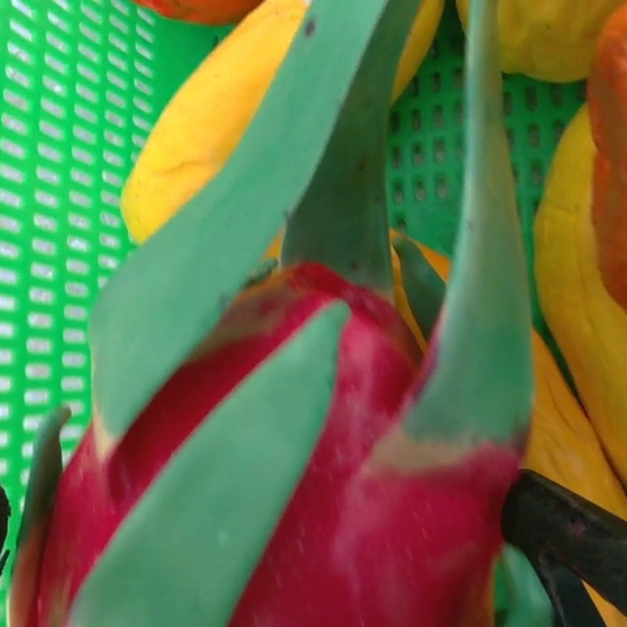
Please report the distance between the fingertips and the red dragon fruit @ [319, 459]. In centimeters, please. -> about 3.2 centimeters
